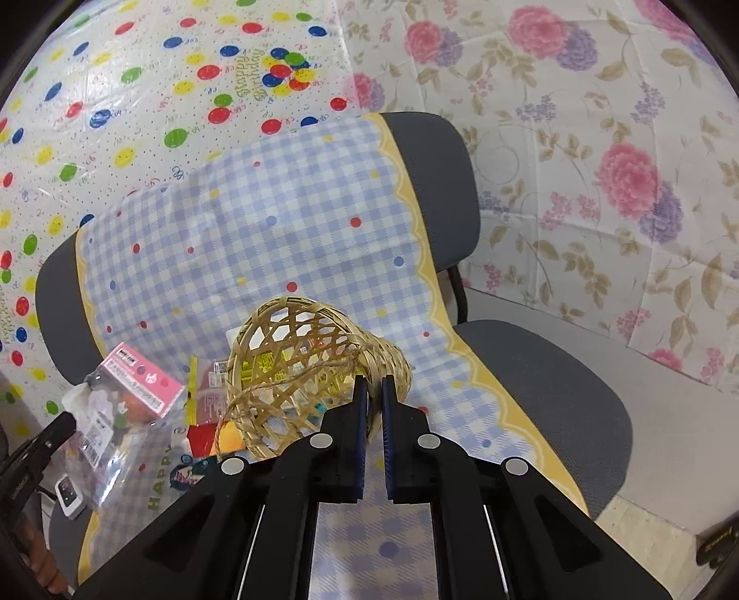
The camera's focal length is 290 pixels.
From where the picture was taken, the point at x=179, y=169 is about 17.4 inches away.
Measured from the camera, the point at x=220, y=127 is 18.0 inches away.
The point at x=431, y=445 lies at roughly 3.0 inches from the camera.
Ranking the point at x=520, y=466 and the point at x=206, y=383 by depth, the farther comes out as the point at x=206, y=383.
